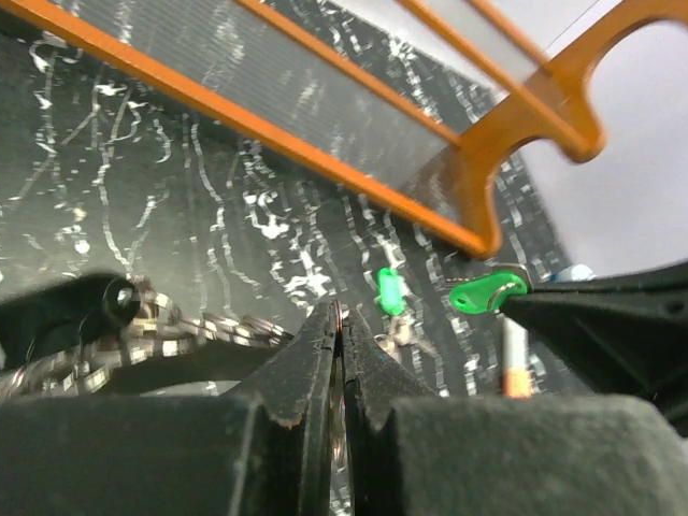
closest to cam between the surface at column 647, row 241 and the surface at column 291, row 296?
the surface at column 291, row 296
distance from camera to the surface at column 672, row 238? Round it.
25 inches
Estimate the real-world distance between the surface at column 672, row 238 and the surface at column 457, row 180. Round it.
13 inches
